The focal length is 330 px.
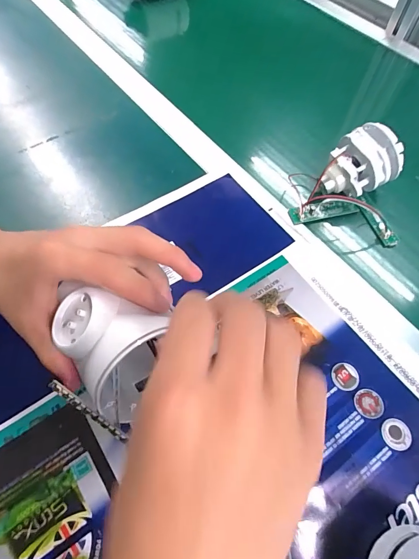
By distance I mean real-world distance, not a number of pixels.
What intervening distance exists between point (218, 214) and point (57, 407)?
24.7cm

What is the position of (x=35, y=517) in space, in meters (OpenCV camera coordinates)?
(-0.124, 0.170, 0.238)

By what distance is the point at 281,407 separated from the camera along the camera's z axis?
4.93 inches

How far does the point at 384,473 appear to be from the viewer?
0.252 metres

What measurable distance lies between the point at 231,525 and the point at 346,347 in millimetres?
225

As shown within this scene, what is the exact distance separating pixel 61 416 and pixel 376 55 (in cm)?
72.2

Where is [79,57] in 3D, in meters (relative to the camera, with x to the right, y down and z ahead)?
(-0.209, -0.358, 0.535)

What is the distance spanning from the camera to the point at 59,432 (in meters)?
0.267

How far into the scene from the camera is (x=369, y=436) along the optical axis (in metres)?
0.263

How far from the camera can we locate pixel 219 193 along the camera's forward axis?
38.5 cm

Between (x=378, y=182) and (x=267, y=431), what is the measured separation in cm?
33.5

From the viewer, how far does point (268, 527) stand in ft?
0.373

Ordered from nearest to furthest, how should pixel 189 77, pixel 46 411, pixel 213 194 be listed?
1. pixel 46 411
2. pixel 213 194
3. pixel 189 77

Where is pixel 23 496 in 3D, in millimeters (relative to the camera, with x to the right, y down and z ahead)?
(-137, 159, 244)

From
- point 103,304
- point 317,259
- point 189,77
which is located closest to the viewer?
point 103,304

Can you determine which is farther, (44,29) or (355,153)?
(44,29)

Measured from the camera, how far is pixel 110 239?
0.696 feet

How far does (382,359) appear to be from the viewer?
295mm

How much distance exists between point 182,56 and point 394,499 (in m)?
1.131

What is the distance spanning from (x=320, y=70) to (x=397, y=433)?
31.00 inches

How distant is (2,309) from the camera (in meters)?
0.218

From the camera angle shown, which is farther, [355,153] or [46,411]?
[355,153]

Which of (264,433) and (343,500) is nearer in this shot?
(264,433)
